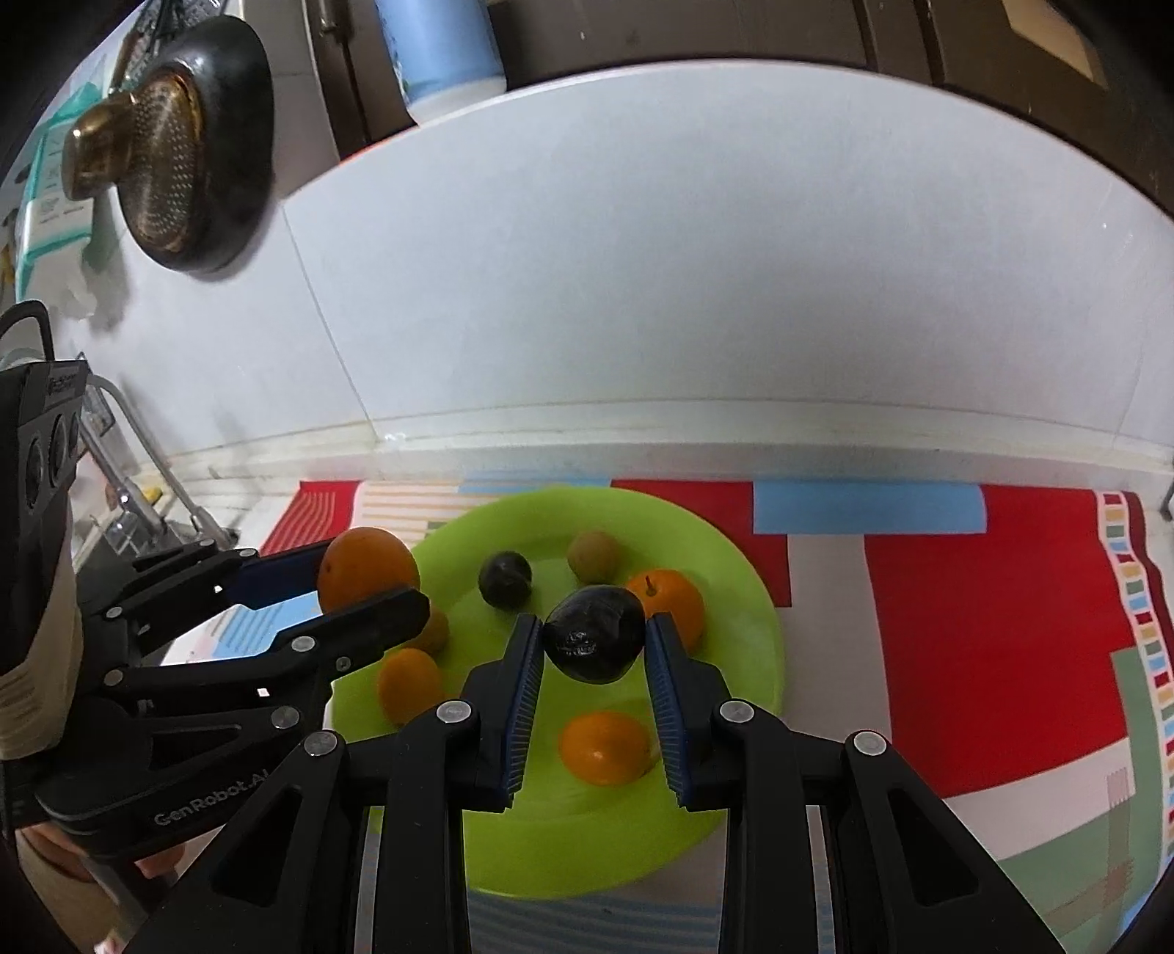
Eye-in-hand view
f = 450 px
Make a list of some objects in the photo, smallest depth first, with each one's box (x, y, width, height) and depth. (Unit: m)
green round plate: [332, 487, 451, 411], 0.139 m
small brown fruit: [566, 531, 56, 54], 0.227 m

